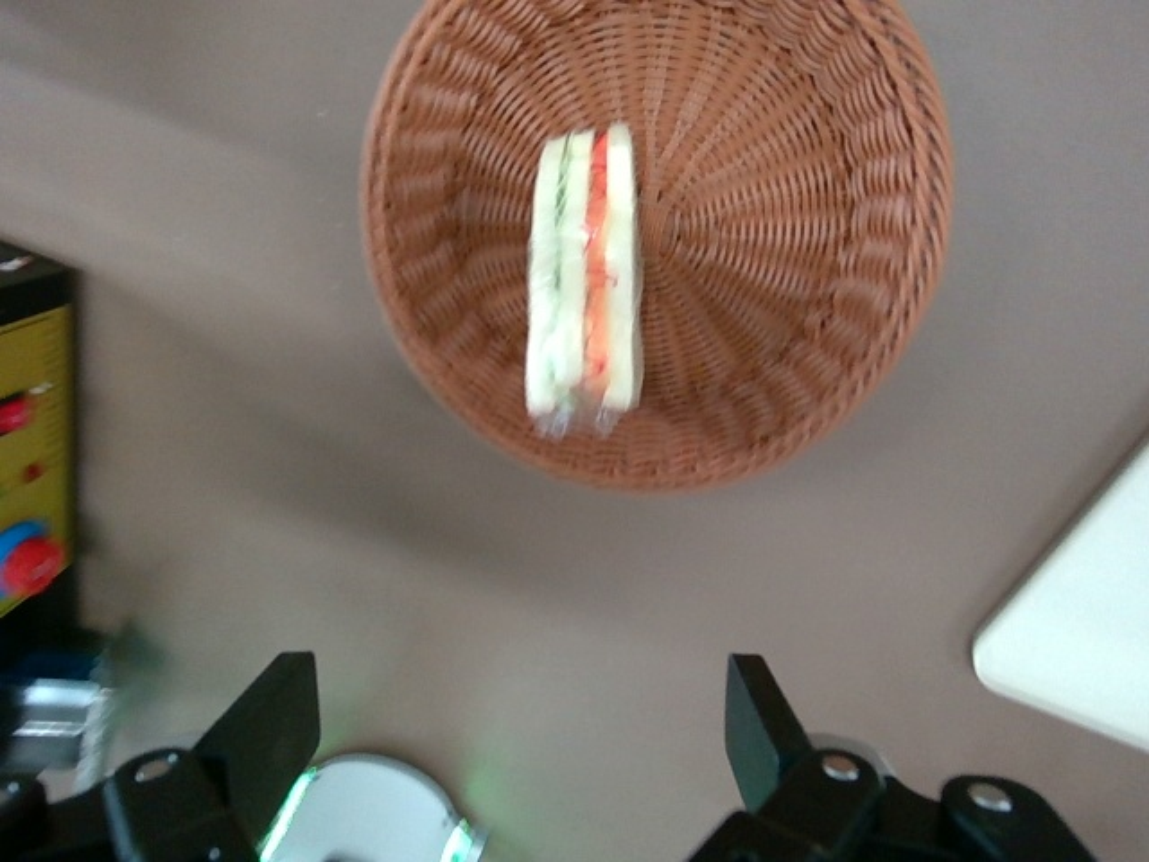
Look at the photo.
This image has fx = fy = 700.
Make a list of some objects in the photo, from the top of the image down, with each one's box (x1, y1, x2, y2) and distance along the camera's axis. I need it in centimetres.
1. brown wicker basket: [363, 0, 952, 490], 36.3 cm
2. wrapped sandwich: [524, 124, 643, 436], 31.8 cm
3. yellow and black box: [0, 242, 79, 668], 46.7 cm
4. white rectangular board: [973, 444, 1149, 751], 48.1 cm

